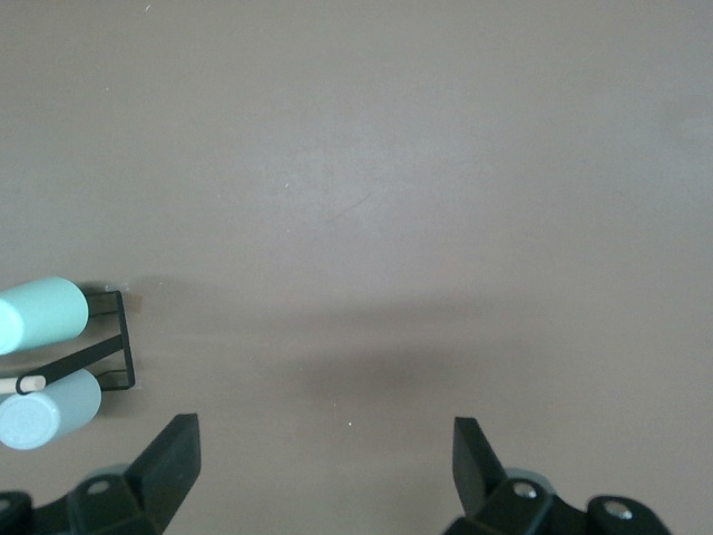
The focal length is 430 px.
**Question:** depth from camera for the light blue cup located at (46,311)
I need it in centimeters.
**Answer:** 43.5

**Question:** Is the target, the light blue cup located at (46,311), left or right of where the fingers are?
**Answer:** left

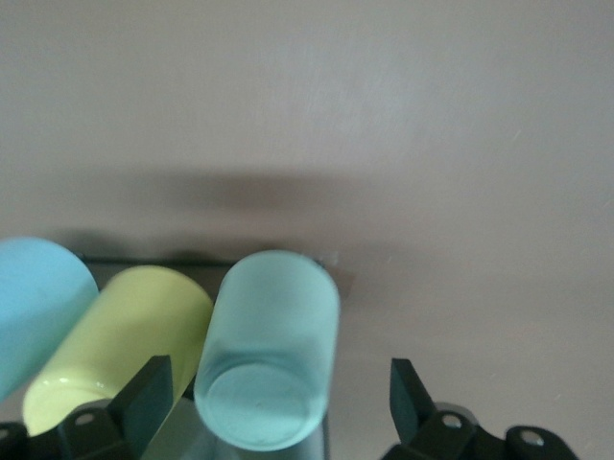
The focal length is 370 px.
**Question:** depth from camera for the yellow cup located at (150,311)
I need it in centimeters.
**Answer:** 19.7

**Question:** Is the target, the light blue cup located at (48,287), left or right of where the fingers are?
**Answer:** left

